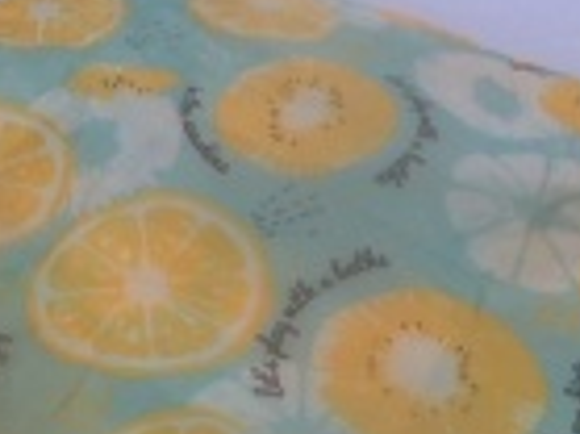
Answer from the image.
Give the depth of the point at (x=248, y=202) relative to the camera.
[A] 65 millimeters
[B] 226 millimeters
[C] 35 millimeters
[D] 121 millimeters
[B] 226 millimeters
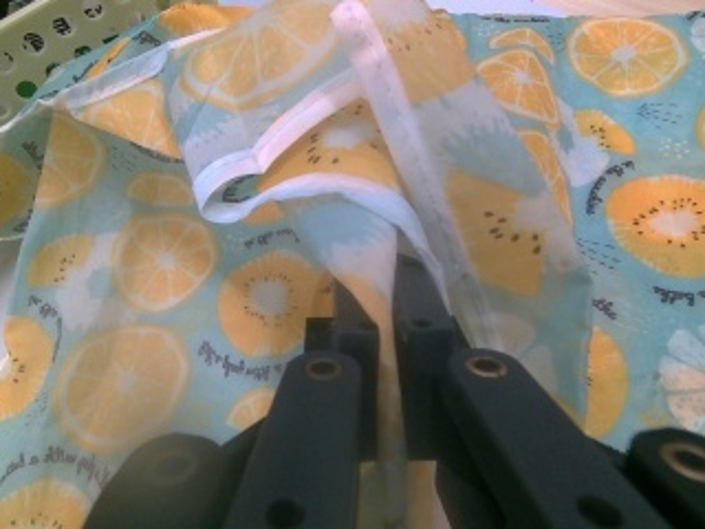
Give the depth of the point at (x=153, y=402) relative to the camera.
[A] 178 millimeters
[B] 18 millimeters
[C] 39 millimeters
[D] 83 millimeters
[A] 178 millimeters
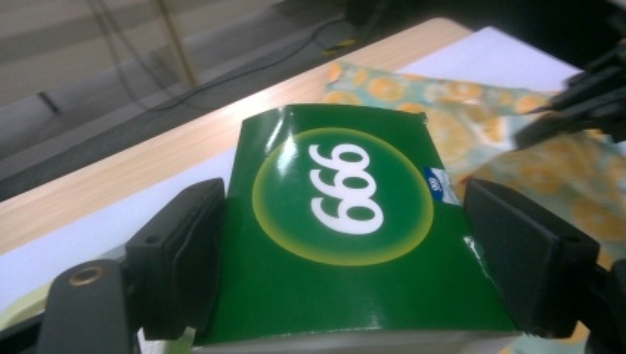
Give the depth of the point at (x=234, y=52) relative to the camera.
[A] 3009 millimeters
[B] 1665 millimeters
[B] 1665 millimeters
